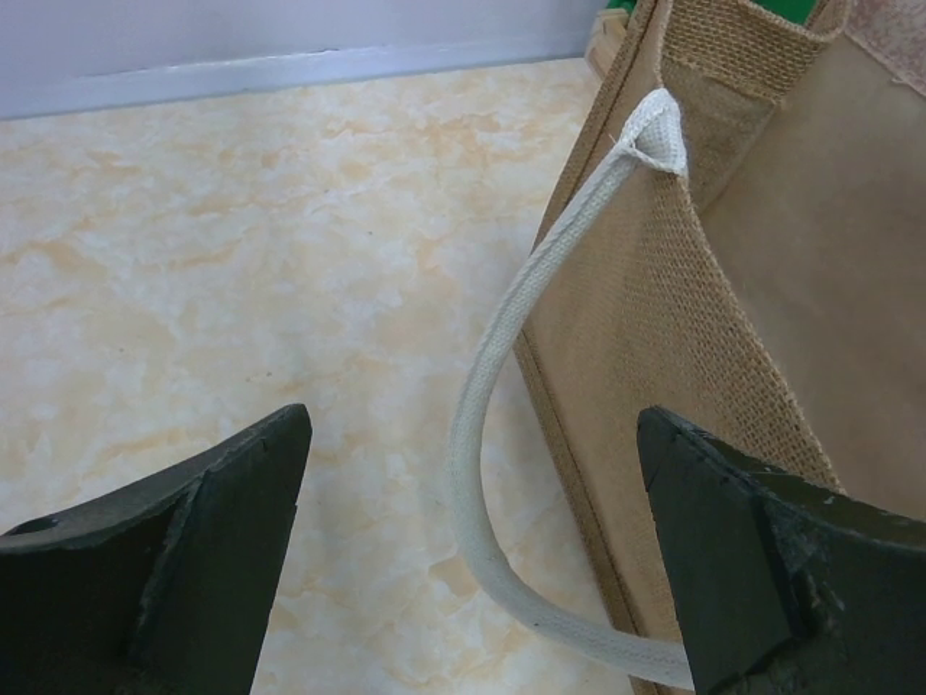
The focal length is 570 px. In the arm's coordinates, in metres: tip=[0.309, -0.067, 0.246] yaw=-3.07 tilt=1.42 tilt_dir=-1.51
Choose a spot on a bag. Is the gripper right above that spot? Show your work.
Bag: at (651, 319)
Where the gripper would land: (447, 576)
Error right in the image: about 0.057 m
Error up in the image: about 0.040 m
Image right, in the arm's axes = (cos(yaw), sin(yaw)) = (cos(-3.07), sin(-3.07)) = (-0.997, -0.072)
Image up, in the arm's axes = (-sin(yaw), cos(yaw)) = (0.072, -0.997)
Move = error right * image right + error up * image up = 0.057 * (-0.997, -0.072) + 0.040 * (0.072, -0.997) = (-0.054, -0.044) m
New position = tip + move = (0.309, -0.067) + (-0.054, -0.044) = (0.255, -0.111) m
Distance to move = sqrt((-0.054)^2 + (-0.044)^2) = 0.070 m
Lined up (within 0.02 m)? 0.070 >= 0.02, so no
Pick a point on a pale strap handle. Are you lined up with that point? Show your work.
Pale strap handle: at (651, 141)
Where the gripper would land: (447, 576)
Error right in the image: about 0.050 m
Error up in the image: about 0.077 m
Image right, in the arm's axes = (cos(yaw), sin(yaw)) = (cos(-3.07), sin(-3.07)) = (-0.997, -0.072)
Image up, in the arm's axes = (-sin(yaw), cos(yaw)) = (0.072, -0.997)
Move = error right * image right + error up * image up = 0.050 * (-0.997, -0.072) + 0.077 * (0.072, -0.997) = (-0.044, -0.080) m
New position = tip + move = (0.309, -0.067) + (-0.044, -0.080) = (0.265, -0.147) m
Distance to move = sqrt((-0.044)^2 + (-0.080)^2) = 0.091 m
Lined up (within 0.02 m)? 0.091 >= 0.02, so no
